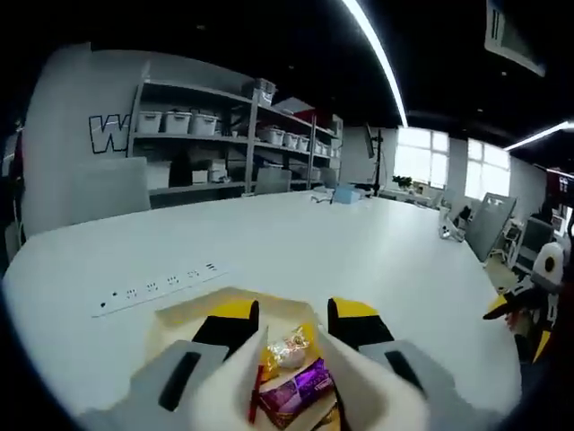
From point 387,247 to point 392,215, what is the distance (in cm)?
50.3

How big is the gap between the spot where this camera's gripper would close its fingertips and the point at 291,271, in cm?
23.5

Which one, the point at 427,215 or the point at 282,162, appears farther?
the point at 282,162

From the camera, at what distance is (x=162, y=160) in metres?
1.819

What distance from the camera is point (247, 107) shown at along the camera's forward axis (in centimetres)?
224.8

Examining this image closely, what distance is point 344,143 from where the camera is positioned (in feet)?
17.658

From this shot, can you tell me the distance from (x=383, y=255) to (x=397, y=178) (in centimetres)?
342.5

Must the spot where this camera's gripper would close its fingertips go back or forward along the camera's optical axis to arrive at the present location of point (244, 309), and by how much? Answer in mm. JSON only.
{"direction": "back", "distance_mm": 33}

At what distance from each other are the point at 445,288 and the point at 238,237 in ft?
1.705

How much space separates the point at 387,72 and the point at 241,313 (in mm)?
3104

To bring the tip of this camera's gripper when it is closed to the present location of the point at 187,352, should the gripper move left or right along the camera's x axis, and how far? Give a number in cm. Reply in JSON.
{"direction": "left", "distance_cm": 3.7}

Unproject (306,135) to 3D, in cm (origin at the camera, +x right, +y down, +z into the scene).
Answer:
(30.9, -168.8, 369.7)

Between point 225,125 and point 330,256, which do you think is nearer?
point 330,256

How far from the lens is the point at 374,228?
2.205 feet

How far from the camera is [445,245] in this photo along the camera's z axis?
0.513 metres

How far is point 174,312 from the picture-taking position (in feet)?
0.576

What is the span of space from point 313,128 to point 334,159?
1498 mm

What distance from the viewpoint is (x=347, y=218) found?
0.789 meters

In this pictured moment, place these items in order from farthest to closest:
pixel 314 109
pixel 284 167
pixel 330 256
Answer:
pixel 314 109, pixel 284 167, pixel 330 256

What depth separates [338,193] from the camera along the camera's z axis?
1.152 meters

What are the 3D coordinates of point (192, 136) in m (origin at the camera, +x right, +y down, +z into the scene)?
(-0.993, -0.796, 1.601)

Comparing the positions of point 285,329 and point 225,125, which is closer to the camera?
point 285,329

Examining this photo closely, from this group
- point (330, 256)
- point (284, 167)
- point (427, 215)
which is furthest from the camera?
point (284, 167)

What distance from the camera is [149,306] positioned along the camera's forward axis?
7.60 inches

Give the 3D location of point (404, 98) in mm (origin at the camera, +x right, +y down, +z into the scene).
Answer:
(2550, -2650, 3088)

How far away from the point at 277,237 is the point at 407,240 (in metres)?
0.438

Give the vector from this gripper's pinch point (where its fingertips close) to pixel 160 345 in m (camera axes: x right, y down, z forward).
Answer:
(-0.141, 0.091, 0.010)
